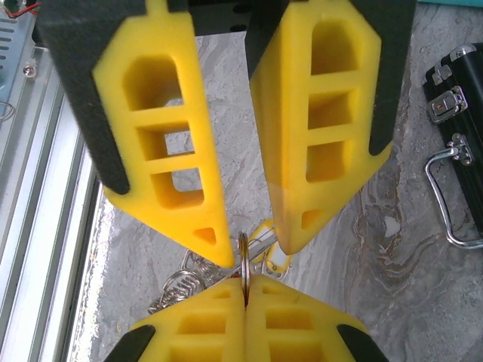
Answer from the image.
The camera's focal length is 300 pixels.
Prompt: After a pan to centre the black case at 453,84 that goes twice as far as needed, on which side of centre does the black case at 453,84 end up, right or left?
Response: left

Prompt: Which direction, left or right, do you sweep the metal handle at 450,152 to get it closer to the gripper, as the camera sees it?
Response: left

